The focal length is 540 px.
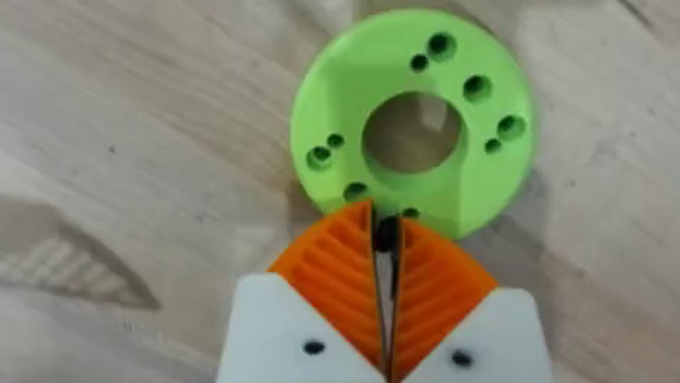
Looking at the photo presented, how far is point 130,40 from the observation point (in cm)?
20.2

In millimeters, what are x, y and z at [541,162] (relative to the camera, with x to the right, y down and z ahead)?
(83, -12, 214)

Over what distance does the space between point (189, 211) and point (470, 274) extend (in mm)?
121

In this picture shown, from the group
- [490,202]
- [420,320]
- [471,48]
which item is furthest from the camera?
[490,202]

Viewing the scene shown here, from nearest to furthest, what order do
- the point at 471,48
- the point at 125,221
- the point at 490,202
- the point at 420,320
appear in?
the point at 420,320 < the point at 471,48 < the point at 490,202 < the point at 125,221

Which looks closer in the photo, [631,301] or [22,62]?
[22,62]

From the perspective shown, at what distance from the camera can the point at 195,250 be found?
23.3 cm

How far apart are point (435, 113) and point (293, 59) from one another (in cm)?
5.7

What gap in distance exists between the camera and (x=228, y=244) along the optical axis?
0.759 feet

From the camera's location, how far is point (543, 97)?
0.204m

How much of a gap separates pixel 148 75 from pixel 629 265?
0.708ft

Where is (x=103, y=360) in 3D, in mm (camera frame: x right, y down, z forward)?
(-108, 78, 256)

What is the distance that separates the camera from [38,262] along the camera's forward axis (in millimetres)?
237

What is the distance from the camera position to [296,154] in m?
0.200

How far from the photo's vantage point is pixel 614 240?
22.5cm

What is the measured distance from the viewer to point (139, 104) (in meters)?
0.211

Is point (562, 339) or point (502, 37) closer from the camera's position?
point (502, 37)

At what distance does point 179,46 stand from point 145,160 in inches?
1.87

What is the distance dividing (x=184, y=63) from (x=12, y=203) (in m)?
0.094

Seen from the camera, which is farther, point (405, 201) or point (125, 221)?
point (125, 221)

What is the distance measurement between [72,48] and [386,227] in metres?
0.132

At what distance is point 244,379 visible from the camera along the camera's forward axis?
0.129 m

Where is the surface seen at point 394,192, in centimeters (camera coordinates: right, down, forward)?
(2.1, 0.0, 20.8)
